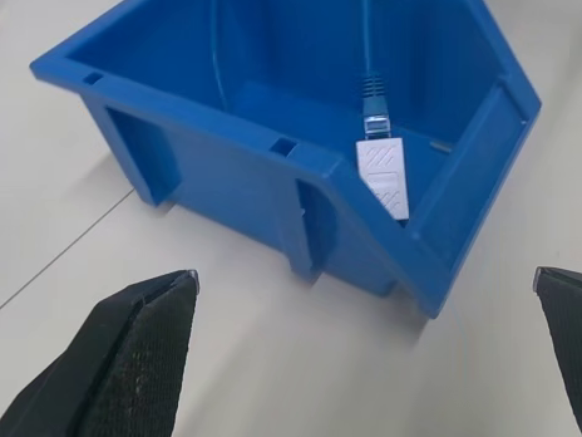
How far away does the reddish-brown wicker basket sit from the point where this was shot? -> not in this picture
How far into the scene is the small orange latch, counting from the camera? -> no small orange latch in view
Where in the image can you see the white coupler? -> (385,172)
